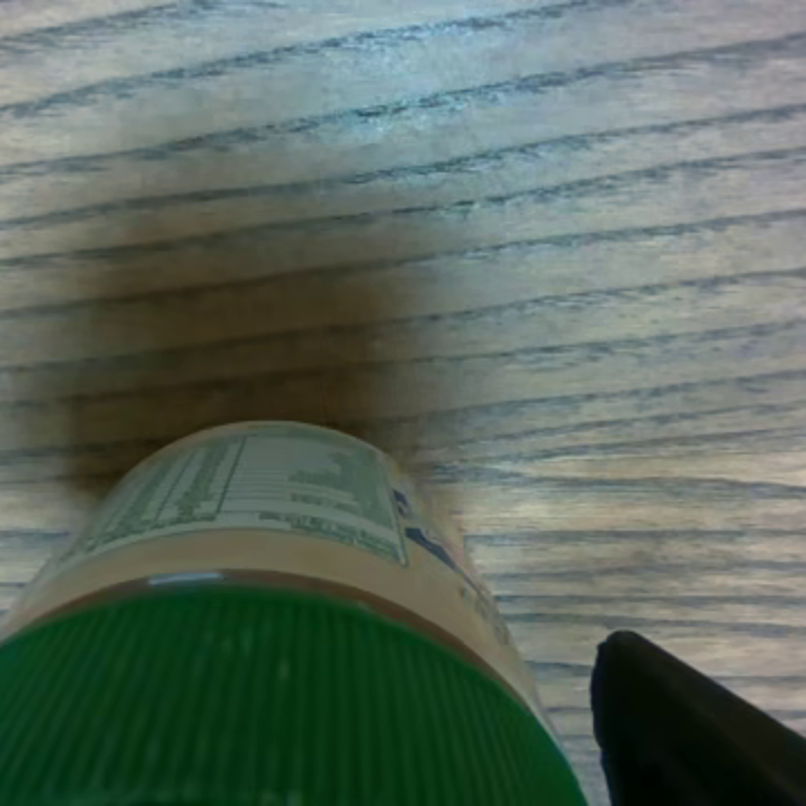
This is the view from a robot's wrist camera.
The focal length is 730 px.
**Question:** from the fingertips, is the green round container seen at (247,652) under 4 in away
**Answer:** Yep

